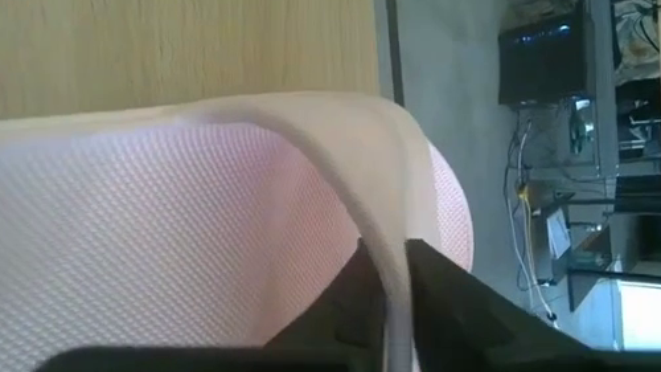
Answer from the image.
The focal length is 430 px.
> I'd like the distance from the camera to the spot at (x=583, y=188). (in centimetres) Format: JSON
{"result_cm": 298.3}
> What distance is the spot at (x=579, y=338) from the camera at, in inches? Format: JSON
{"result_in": 134.8}
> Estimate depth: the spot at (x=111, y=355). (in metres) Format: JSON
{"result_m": 0.035}
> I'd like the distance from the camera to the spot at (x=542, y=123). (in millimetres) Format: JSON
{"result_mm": 2844}
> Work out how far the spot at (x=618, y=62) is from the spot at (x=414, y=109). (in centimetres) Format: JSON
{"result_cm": 145.1}
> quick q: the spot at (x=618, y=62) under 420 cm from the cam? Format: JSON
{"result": true}
